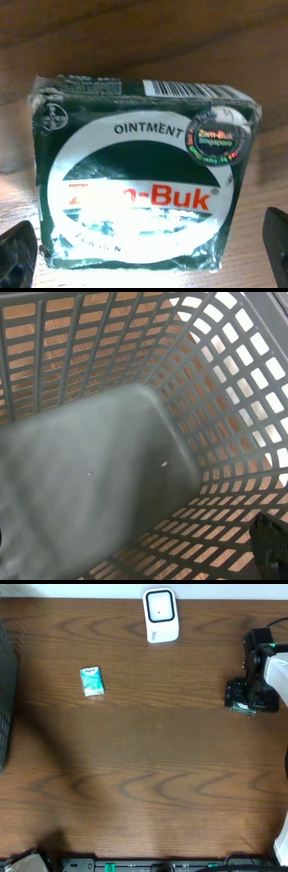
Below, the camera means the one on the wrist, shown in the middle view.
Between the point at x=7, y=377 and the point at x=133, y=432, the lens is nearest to the point at x=7, y=377.
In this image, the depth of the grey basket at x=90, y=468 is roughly 40.2 cm.
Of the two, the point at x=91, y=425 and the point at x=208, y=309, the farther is the point at x=91, y=425.
